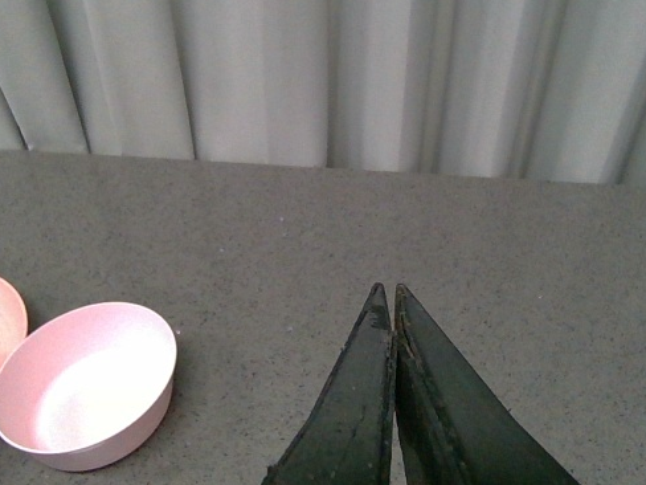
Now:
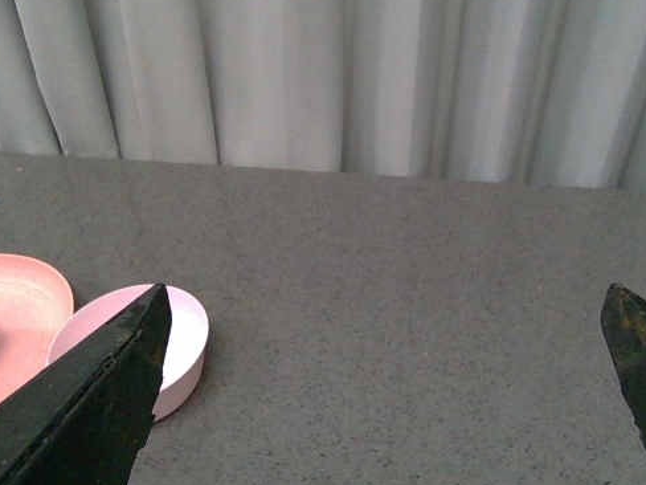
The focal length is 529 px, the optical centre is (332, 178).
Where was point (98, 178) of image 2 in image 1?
[64, 175]
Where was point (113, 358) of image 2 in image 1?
on the gripper
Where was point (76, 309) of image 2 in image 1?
[29, 331]
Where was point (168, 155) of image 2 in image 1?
[141, 150]
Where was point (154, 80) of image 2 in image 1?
[122, 69]
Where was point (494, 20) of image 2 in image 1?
[491, 4]
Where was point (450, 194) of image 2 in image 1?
[443, 191]
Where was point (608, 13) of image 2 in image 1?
out of view
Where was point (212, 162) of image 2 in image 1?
[188, 157]
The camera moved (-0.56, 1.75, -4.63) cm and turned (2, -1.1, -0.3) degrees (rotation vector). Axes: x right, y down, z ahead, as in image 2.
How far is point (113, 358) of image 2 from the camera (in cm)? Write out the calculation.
Same point in image 1: it moves with the camera, so can't triangulate
Depth ≈ 7.8 cm
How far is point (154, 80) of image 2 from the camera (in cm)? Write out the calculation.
Same point in image 1: (122, 69)
Lens distortion: small
With the camera's turn undone = (122, 69) rotated by (-2, 1.1, 0.3) degrees = (136, 88)
Shift in x = 136 − 154 = -18 px
Pixels from centre = 136 − 332 = -196 px
Depth = (focal length × move right − pixels from centre × move ahead) / shift = (529 × (-0.56) − (-196) × (-4.63)) / (-18) = (-296.24 − 907.48) / (-18) = -1203.72 / (-18) = 66.9 cm
